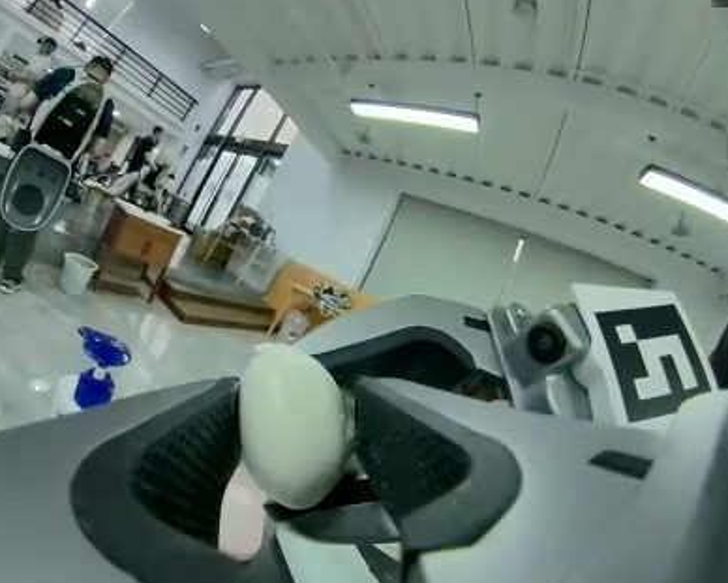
From where this photo was taken, how far away is the surface at (113,235)?
1: 0.44 meters
2: 0.86 meters
3: 0.23 meters
4: 1.68 meters
4: 1.68 meters

Assess if the surface at (149,317) is at a larger distance from the camera than the surface at (181,321).
1: Yes
2: No
2: No

Say the depth of the surface at (520,252).
1: 7.39 meters
2: 1.65 meters
3: 15.67 meters
4: 3.49 meters
4: 3.49 meters

The surface at (239,362) or the surface at (132,252): which one is farther away from the camera?
1: the surface at (132,252)
2: the surface at (239,362)
2: the surface at (239,362)

Find the depth of the surface at (244,244).
1: 1.07 meters
2: 2.69 meters
3: 4.25 meters
4: 1.70 meters
3: 4.25 meters

So how far is the surface at (239,362) from the surface at (181,321)?
1: 1.19 meters
2: 3.64 meters
3: 0.68 meters
4: 2.09 meters
3: 0.68 meters

